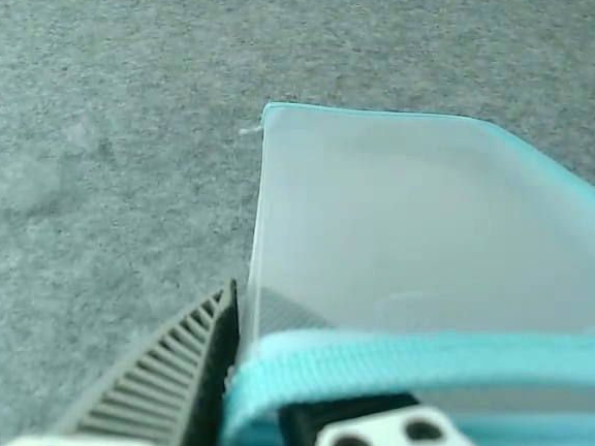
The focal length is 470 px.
Less than 30 centimeters between the lens and the spot at pixel x=550, y=32?
a) No
b) Yes
=> a) No
Where along the depth axis is the spot at pixel x=104, y=128, counting from the camera?
a) 28.6 centimeters
b) 19.8 centimeters
c) 9.5 centimeters
d) 13.8 centimeters
=> a) 28.6 centimeters
What's the distance from my viewpoint to the spot at pixel x=379, y=75?
a) 55.2 centimeters
b) 32.1 centimeters
c) 163.5 centimeters
d) 95.0 centimeters
=> b) 32.1 centimeters
